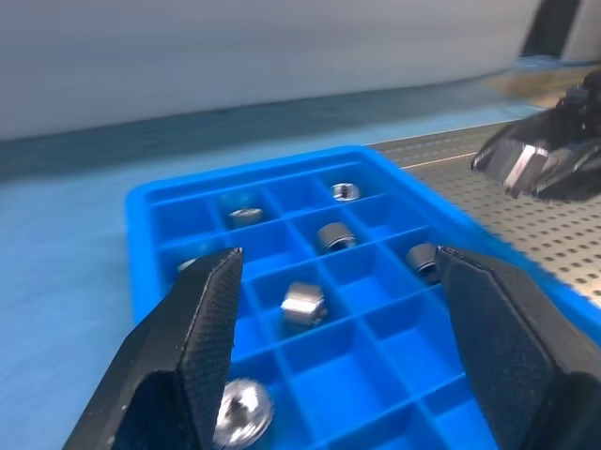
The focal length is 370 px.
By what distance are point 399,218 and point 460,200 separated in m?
0.114

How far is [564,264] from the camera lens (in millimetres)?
313

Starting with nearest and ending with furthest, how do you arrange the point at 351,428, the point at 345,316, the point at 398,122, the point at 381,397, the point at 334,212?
the point at 351,428 < the point at 381,397 < the point at 345,316 < the point at 334,212 < the point at 398,122

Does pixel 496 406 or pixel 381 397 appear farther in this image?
pixel 381 397

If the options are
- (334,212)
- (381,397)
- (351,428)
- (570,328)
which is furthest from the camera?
(334,212)

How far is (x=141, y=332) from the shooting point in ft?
0.224

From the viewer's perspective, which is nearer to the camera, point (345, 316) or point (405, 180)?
point (345, 316)

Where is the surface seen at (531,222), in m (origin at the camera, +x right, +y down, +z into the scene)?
(0.232, -0.004, 0.365)

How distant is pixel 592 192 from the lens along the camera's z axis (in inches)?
6.85

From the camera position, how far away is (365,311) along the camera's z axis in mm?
225

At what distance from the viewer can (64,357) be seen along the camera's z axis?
24.4cm

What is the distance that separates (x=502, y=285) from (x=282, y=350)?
0.155 metres

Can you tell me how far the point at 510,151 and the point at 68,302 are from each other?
1.042 ft

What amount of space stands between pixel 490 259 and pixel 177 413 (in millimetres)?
72

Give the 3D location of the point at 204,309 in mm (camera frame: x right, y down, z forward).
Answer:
(-19, 16, 72)

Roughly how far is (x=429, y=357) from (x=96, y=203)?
0.362m

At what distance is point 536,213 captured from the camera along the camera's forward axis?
1.239ft

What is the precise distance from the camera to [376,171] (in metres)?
0.350

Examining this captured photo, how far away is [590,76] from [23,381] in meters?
0.382

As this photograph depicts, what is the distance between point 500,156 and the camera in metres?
0.191

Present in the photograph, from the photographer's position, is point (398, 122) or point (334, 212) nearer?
point (334, 212)

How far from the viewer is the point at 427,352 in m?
0.231

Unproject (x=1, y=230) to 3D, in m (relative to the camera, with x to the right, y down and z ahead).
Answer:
(-0.297, 0.003, 0.362)
